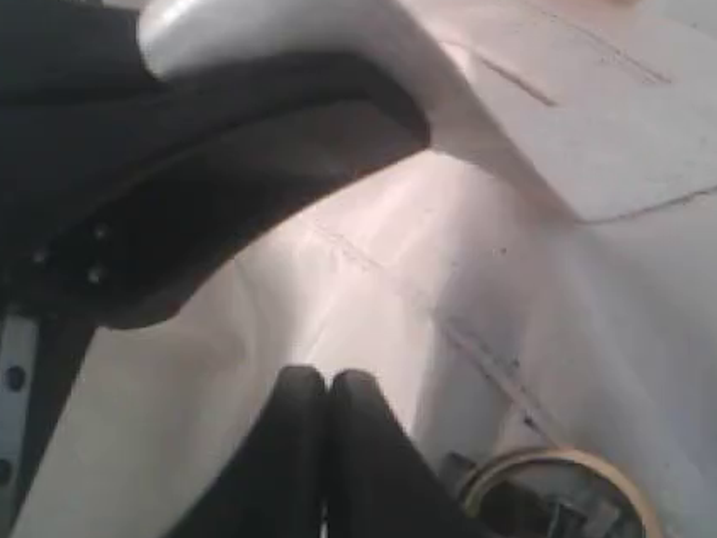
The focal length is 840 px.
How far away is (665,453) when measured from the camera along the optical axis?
137mm

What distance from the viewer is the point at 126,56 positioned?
11.9 cm

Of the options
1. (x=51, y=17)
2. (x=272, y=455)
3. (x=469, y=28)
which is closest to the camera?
(x=272, y=455)

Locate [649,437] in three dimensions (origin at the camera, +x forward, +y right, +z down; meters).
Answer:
(0.137, 0.046, 0.026)

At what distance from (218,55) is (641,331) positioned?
0.269 ft

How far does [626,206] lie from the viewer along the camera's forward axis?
0.15 meters

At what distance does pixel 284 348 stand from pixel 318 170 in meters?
0.19

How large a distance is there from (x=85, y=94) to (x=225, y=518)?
0.228 feet

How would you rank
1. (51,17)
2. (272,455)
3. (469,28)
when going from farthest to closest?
(469,28)
(51,17)
(272,455)

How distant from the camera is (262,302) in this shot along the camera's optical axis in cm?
32.5

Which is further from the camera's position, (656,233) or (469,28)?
(469,28)

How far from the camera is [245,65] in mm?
113

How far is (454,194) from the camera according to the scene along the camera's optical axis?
6.53 inches

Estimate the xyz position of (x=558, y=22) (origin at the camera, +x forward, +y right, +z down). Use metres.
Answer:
(0.230, 0.055, -0.068)

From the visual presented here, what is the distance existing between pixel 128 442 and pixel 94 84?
279mm

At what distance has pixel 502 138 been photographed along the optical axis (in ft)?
0.41

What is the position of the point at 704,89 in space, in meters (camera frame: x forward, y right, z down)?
(0.207, 0.084, -0.044)

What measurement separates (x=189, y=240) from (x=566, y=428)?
70 millimetres

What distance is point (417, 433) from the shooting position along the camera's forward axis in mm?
157

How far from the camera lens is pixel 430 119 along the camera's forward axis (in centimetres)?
12.1

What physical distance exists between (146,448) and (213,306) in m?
0.07

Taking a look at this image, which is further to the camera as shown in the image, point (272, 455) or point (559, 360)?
point (559, 360)

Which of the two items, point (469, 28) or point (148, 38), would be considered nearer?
point (148, 38)
